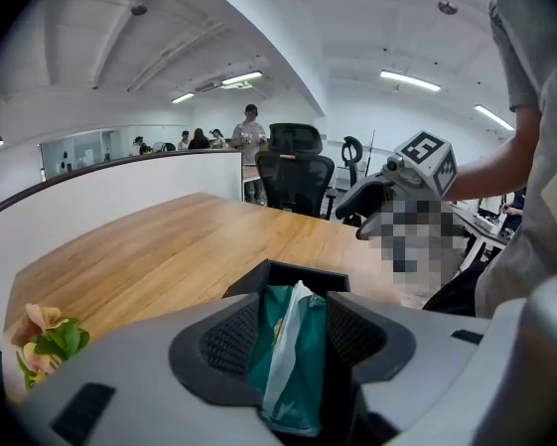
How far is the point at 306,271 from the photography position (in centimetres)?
21.1

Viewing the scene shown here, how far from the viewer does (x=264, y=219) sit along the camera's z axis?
0.58 meters

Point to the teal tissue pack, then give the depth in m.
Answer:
(292, 356), 0.104 m

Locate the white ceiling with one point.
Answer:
(353, 23)

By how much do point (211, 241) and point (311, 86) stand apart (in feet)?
10.10

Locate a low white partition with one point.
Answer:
[125, 187]

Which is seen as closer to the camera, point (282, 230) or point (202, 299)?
point (202, 299)

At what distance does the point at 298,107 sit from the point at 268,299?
4.89 meters

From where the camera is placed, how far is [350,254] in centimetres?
38.6

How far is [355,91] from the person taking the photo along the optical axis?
2.87m

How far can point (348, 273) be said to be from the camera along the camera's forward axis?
32.1 cm

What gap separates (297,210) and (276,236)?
61.7 centimetres

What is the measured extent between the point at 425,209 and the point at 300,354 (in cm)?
23.1

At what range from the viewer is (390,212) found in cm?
17.2

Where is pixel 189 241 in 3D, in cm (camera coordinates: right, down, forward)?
(-26.4, 5.6, 41.1)

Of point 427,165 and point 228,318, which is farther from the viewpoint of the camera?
point 427,165

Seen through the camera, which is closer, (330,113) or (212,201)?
(212,201)

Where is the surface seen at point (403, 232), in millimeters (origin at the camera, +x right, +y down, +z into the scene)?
(164, 14, 157)

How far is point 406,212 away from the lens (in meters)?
0.16

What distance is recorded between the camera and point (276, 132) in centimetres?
78.7
